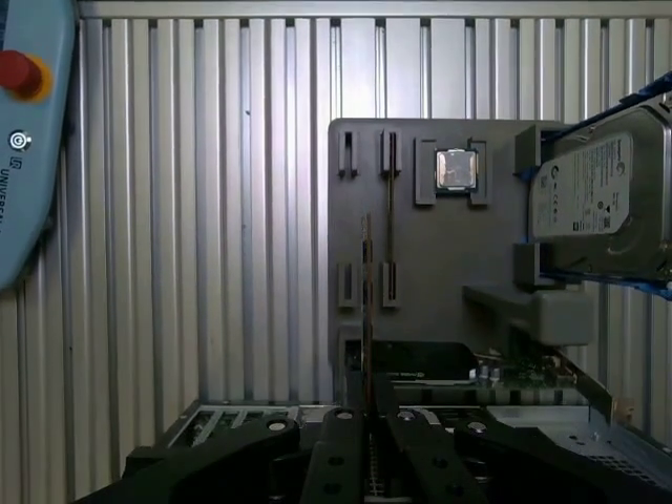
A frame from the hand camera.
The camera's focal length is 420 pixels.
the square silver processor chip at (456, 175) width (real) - 3.3 cm
